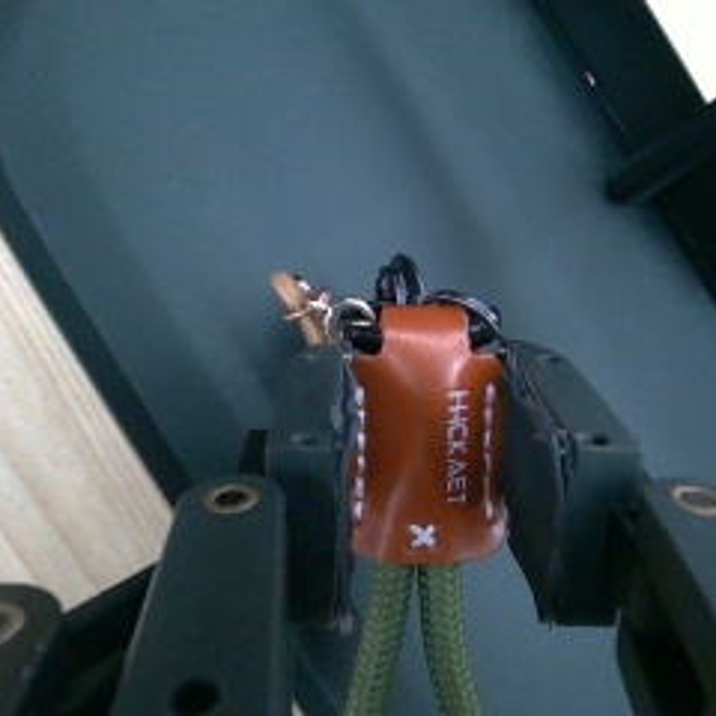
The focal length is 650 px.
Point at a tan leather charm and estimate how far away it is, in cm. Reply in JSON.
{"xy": [428, 508], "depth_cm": 9.4}
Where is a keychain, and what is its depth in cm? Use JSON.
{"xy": [419, 335], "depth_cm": 9.5}
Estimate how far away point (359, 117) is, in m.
0.175
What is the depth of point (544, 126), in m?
0.183
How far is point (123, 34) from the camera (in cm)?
16.8
